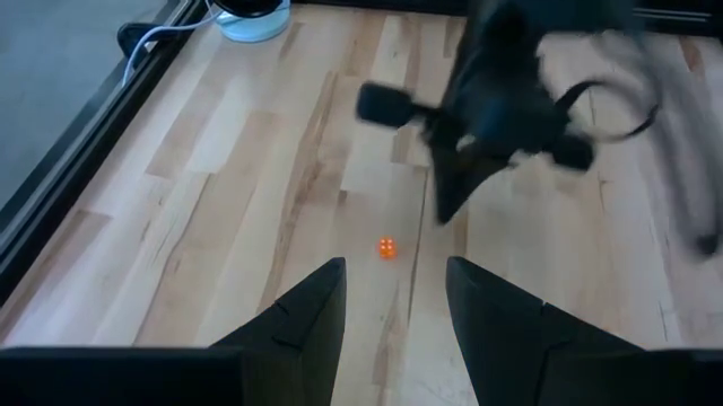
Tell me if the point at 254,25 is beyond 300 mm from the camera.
yes
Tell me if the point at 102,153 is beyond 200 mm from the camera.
yes
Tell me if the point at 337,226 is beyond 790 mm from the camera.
no
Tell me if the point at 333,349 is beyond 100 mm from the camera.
no
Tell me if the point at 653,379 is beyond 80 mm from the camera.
no
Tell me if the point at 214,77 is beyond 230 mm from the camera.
yes
